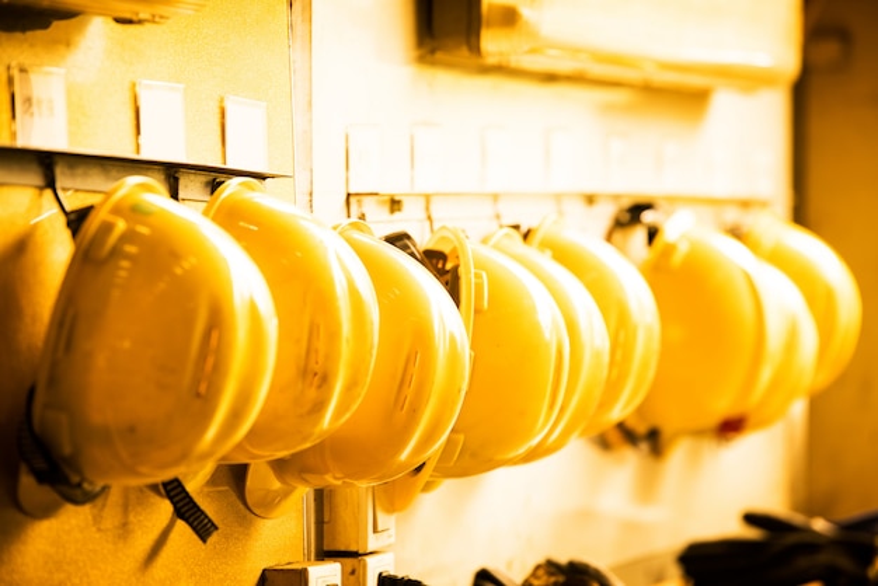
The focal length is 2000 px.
width (the dirty safety helmet seen at 152,345):
0.2 meters
